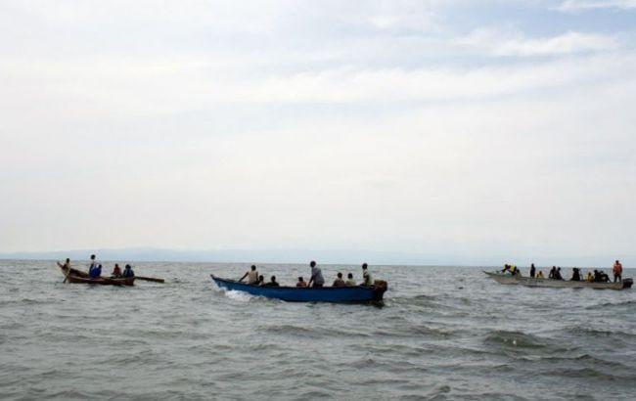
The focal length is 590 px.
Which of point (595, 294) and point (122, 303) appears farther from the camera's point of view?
point (595, 294)

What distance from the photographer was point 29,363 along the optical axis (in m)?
14.2

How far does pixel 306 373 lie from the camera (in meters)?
14.0

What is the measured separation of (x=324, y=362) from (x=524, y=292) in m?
34.2

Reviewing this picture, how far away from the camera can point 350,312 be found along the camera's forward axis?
2666 cm

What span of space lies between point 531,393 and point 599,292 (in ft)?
133

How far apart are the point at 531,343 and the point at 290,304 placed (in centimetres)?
1382

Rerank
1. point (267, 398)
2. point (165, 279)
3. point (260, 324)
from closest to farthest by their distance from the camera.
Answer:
point (267, 398), point (260, 324), point (165, 279)

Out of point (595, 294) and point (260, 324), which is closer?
point (260, 324)

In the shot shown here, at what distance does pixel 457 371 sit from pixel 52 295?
27.2m

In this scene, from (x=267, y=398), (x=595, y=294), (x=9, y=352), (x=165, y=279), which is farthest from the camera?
(x=165, y=279)

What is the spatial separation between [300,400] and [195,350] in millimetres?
5794

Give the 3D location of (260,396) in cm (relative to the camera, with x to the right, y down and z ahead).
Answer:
(-115, 395, 1183)

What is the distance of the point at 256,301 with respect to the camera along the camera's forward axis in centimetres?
3091

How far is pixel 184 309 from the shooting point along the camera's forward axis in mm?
27906

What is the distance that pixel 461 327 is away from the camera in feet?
75.9

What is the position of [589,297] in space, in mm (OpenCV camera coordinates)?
(19486, 6987, 42156)

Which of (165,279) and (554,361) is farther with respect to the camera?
(165,279)

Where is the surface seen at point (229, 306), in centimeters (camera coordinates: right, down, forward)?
(-440, 527, 2916)

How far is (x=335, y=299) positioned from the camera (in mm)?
29312

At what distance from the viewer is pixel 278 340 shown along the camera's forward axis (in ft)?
61.5

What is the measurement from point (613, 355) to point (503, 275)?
1551 inches

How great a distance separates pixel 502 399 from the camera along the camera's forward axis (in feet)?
39.4
